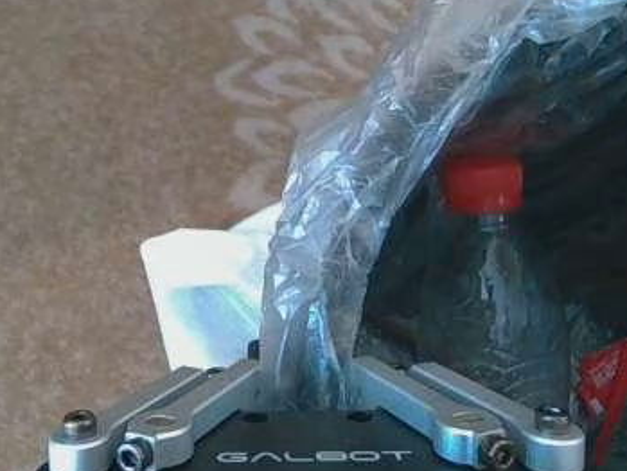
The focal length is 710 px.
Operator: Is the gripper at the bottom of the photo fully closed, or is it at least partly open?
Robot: At least partly open
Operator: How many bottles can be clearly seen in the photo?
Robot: Just one
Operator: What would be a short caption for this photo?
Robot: Robot gripper at crinkled clear plastic
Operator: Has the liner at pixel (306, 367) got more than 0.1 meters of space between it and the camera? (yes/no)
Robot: yes
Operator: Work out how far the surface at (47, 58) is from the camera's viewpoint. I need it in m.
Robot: about 0.522 meters
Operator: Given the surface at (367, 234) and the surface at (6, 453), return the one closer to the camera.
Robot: the surface at (367, 234)
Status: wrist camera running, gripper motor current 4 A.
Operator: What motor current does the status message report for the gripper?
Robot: The gripper motor current is reported as 4 A.
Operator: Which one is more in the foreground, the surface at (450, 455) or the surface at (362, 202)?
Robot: the surface at (450, 455)
